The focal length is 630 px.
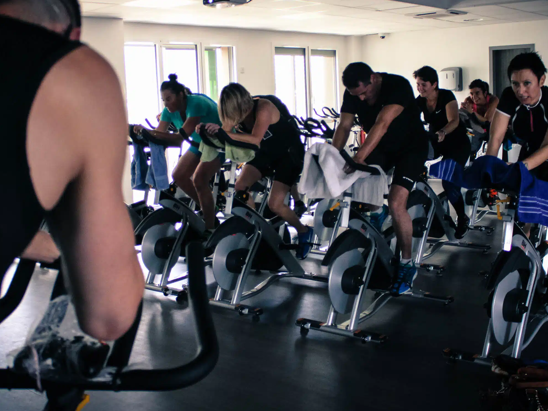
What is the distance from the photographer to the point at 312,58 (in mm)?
13484

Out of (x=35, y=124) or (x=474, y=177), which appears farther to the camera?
(x=474, y=177)

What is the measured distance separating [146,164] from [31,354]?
4360 mm

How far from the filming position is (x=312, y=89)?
1362 cm

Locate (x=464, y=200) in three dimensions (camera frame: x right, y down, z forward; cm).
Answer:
(189, -5, 627)

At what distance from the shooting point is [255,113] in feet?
14.0

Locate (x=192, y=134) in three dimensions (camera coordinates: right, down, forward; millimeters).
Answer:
(-652, -565, 4955)

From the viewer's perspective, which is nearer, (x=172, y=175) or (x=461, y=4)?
(x=172, y=175)

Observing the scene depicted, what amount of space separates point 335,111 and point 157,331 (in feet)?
35.5

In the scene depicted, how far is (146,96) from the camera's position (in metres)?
10.7

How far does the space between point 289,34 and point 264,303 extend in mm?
9314

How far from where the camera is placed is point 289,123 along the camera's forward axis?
4.52 meters

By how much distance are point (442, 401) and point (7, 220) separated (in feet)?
8.10

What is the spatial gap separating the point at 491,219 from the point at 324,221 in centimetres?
259

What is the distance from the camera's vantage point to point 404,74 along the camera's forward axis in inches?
519

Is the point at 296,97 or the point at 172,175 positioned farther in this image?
the point at 296,97

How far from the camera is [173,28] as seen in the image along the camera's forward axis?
10.6 meters

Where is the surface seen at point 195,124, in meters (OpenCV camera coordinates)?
(-0.60, -0.62, 4.76)

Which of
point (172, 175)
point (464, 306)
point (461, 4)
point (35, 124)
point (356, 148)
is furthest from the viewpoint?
point (461, 4)

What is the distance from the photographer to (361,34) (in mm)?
13529

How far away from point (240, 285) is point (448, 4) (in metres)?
7.18

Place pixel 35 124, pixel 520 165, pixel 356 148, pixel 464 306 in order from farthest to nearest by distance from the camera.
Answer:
pixel 356 148 → pixel 464 306 → pixel 520 165 → pixel 35 124

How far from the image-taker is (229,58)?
38.2ft
